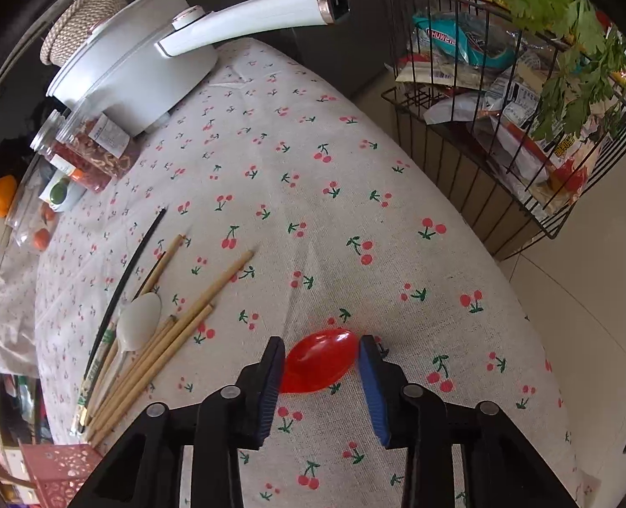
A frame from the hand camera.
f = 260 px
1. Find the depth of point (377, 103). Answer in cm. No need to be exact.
Roughly 59 centimeters.
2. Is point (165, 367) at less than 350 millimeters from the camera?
Yes.
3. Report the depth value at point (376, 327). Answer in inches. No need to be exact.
Roughly 5 inches.
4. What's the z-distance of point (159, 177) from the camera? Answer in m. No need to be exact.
Roughly 0.22 meters.
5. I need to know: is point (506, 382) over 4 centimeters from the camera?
Yes.
